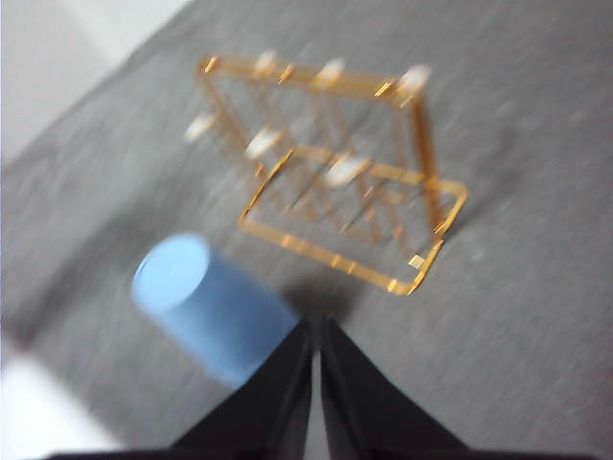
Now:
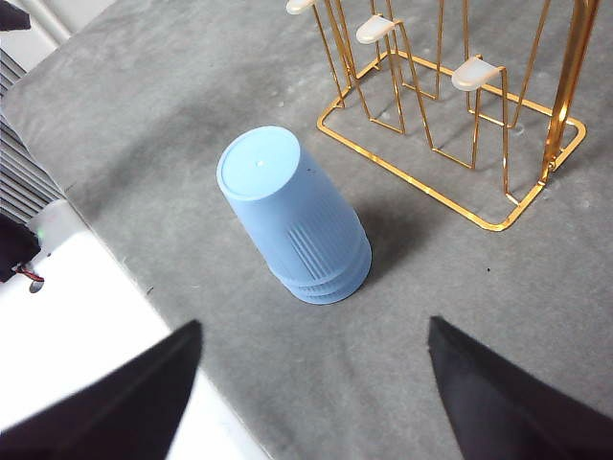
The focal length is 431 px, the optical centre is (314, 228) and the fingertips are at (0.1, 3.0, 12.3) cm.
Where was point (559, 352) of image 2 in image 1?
[481, 395]
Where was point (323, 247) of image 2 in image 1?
[251, 335]
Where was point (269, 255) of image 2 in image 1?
[202, 352]
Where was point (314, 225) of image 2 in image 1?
[238, 317]
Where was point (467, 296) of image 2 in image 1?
[394, 357]
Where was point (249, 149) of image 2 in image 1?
[161, 259]
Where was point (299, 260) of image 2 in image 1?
[231, 351]
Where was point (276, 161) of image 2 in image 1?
[186, 267]
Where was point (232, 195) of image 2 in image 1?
[150, 305]
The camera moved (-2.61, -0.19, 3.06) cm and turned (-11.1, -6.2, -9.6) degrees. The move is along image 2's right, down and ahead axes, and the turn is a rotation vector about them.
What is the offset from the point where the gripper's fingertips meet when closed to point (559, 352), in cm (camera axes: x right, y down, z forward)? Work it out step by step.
Match in image 1: (481, 395)
Lens distortion: small
With the camera's turn undone = (481, 395) rotated by (11.1, 6.2, 9.6) degrees = (501, 338)
Parallax in x = 501 - 559 = -58 px
Pixels from centre = 501 - 314 = 187 px
Depth = (focal length * move right - pixels from centre * move ahead) / parallax = (431 * (-2.61) - 187 * 3.06) / (-58) = (-1124.91 - 572.22) / (-58) = -1697.13 / (-58) = 29.3 cm
Right of the camera = (x - centre x) * depth / focal length = (559 - 314) * 29.3 / 431 = 16.7 cm
Down from the camera = (y - centre y) * depth / focal length = (352 - 228) * 29.3 / 431 = 8.4 cm
Offset = (right, down, depth) - fingertips = (16.7, 8.4, 29.3) - (0.1, 3.0, 12.3) = (16.6, 5.4, 17.0) cm
Between the fingers? no
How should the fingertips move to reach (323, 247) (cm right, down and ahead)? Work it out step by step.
Match in image 1: (251, 335)
Lens distortion: small
With the camera's turn undone = (251, 335) rotated by (11.1, 6.2, 9.6) degrees = (290, 241)
Parallax in x = 290 - 323 = -33 px
Pixels from centre = 290 - 314 = -24 px
Depth = (focal length * move right - pixels from centre * move ahead) / parallax = (431 * (-2.61) - (-24) * 3.06) / (-33) = (-1124.91 - (-73.44)) / (-33) = -1051.47 / (-33) = 31.9 cm
Right of the camera = (x - centre x) * depth / focal length = (323 - 314) * 31.9 / 431 = 0.7 cm
Down from the camera = (y - centre y) * depth / focal length = (247 - 228) * 31.9 / 431 = 1.4 cm
Offset = (right, down, depth) - fingertips = (0.7, 1.4, 31.9) - (0.1, 3.0, 12.3) = (0.6, -1.6, 19.6) cm
Between the fingers? no
